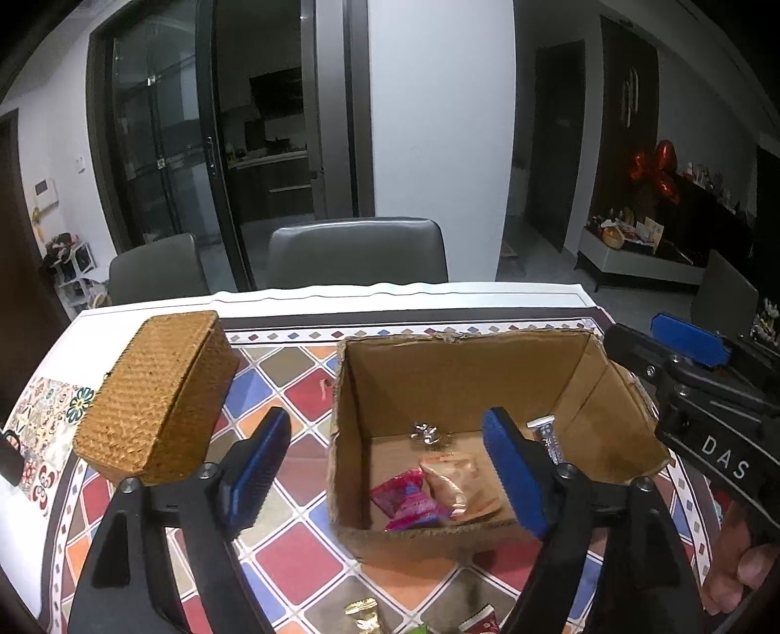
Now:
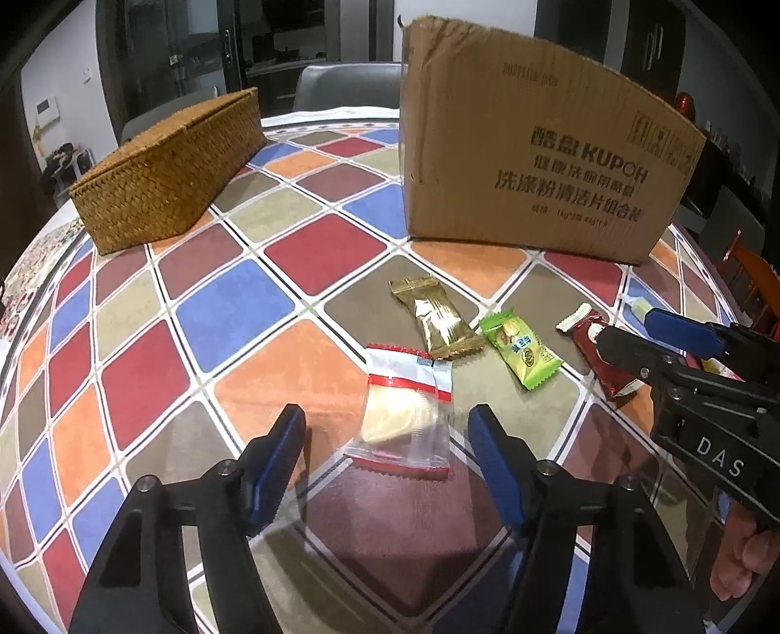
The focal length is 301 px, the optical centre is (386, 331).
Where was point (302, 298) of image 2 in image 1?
[289, 606]
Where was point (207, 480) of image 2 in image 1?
on the gripper
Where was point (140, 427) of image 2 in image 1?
out of view
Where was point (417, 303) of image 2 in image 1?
[360, 624]
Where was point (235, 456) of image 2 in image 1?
out of view
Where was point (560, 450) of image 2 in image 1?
out of view
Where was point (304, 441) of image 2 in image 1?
out of view
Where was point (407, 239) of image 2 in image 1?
[357, 561]
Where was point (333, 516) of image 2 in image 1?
out of view
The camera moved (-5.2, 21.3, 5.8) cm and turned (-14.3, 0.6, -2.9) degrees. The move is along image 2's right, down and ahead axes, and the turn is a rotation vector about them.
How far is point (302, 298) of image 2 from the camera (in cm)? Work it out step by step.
Same point in image 1: (289, 606)
Lens distortion: too large to triangulate
Depth ≈ 17.1 cm
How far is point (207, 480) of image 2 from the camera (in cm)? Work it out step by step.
Same point in image 1: it moves with the camera, so can't triangulate
Depth ≈ 6.4 cm
